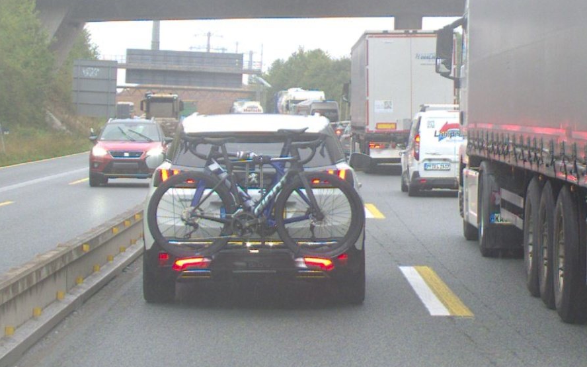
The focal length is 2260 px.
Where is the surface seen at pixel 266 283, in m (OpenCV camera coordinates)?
(-0.21, 0.77, 17.75)

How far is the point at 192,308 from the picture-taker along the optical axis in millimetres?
17077

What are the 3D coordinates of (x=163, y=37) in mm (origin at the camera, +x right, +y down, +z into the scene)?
(-975, -1091, 17038)

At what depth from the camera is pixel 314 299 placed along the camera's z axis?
17579 millimetres

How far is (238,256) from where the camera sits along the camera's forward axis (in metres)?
17.2

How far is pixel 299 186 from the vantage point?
16.9m

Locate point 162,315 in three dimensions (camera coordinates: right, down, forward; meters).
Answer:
(-0.98, 0.99, 17.04)

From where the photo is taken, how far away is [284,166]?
17.1 meters

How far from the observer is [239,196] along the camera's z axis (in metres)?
17.1

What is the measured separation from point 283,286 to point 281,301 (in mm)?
120

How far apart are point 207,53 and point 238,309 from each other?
76.8 inches

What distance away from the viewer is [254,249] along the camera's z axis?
17.5 m

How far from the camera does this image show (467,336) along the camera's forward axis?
632 inches

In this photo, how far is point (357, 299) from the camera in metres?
18.3

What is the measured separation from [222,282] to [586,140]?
3.01 metres

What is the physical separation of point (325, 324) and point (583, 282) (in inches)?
78.1
